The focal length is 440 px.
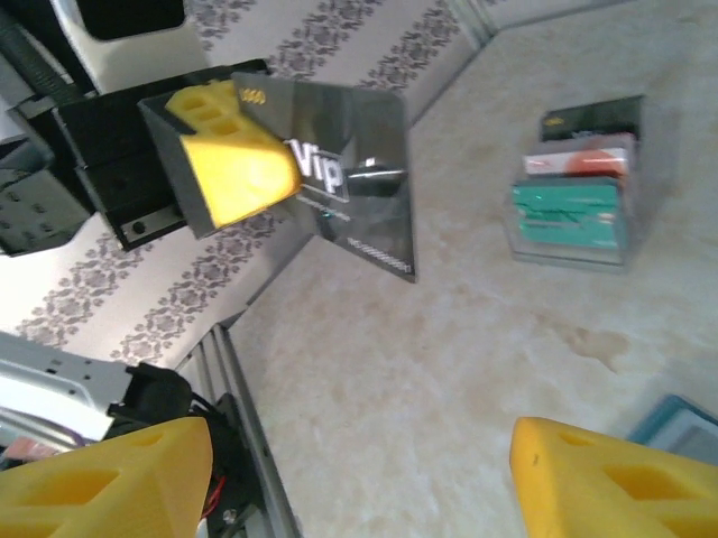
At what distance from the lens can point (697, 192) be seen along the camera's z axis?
1.100 ft

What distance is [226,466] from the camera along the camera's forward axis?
1.585 feet

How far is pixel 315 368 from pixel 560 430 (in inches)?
17.79

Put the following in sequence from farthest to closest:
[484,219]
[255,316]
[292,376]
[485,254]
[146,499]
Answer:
[255,316]
[292,376]
[484,219]
[485,254]
[146,499]

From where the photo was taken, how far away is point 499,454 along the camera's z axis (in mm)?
311

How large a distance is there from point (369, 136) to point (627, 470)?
9.0 cm

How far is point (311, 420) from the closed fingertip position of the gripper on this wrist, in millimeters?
395

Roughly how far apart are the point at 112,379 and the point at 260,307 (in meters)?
0.302

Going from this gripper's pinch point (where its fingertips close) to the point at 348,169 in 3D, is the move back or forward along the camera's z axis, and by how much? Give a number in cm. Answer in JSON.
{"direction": "forward", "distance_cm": 3.4}

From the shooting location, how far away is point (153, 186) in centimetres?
19.6

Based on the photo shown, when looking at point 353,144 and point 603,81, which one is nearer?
point 353,144

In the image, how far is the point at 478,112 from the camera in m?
0.640

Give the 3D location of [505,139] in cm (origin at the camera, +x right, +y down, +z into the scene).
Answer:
(18.4, -16.9, 55.2)

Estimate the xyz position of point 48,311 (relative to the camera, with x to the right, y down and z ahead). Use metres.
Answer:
(-0.478, 0.057, 0.672)

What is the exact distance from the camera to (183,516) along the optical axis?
3.17 inches

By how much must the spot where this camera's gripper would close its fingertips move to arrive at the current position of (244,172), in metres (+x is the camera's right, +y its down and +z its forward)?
(-0.040, -0.070, 0.056)

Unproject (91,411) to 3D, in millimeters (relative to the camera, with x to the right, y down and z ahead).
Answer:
(-245, 127, 400)

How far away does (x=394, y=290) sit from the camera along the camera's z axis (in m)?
0.511

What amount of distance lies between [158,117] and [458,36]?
0.808 metres

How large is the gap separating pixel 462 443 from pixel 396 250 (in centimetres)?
25.7

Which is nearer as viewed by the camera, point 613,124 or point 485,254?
point 613,124

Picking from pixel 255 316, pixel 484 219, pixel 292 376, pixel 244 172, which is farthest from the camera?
pixel 255 316

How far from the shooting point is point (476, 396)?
0.354m

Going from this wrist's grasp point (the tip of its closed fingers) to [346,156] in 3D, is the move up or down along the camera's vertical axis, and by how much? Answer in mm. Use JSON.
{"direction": "up", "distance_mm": 69}

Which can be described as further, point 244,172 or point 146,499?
point 244,172

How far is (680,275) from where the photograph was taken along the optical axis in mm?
305

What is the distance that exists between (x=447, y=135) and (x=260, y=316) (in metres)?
0.400
